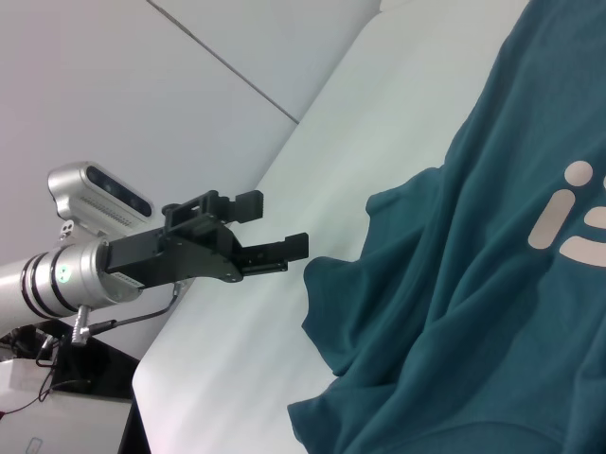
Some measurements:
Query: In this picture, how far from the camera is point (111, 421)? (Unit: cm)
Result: 164.6 cm
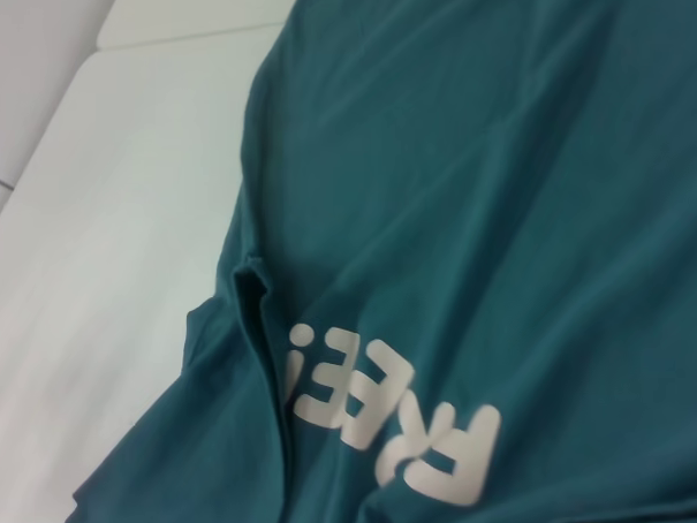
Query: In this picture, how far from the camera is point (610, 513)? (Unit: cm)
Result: 26.8 cm
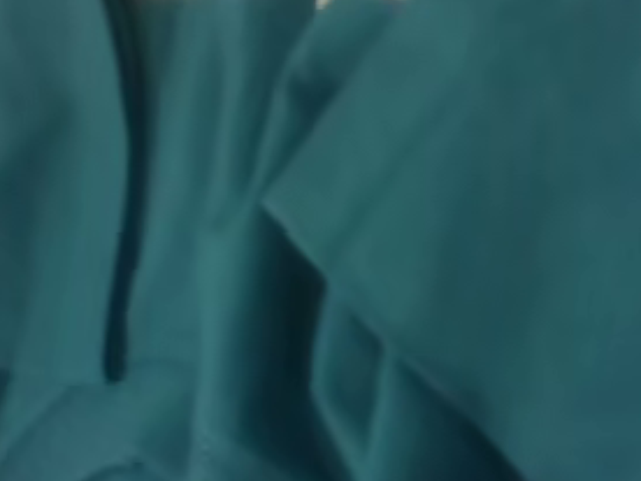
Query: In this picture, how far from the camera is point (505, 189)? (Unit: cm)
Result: 24.5 cm
